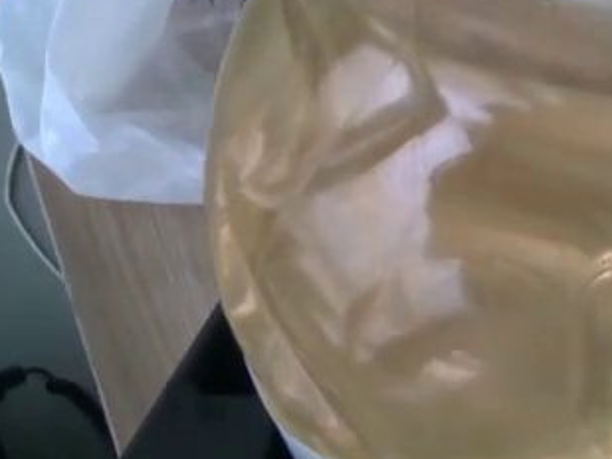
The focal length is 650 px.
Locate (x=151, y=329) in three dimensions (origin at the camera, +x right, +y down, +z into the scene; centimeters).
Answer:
(-8.1, 5.4, 37.6)

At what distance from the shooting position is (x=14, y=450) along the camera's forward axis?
97.0 centimetres

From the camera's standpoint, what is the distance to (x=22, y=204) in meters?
1.140

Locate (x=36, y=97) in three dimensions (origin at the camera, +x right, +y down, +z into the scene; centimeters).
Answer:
(-13.8, -7.0, 37.4)

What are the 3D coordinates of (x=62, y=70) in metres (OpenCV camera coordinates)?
(-0.111, -0.075, 0.331)

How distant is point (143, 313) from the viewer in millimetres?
379

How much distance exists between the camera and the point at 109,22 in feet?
1.107

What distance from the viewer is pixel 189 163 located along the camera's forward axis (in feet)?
1.107

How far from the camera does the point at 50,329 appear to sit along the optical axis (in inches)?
41.55

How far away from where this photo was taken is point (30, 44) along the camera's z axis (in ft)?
1.253

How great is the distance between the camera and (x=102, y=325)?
37.1cm

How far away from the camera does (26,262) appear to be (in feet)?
3.594

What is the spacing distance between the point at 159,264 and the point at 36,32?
0.463ft
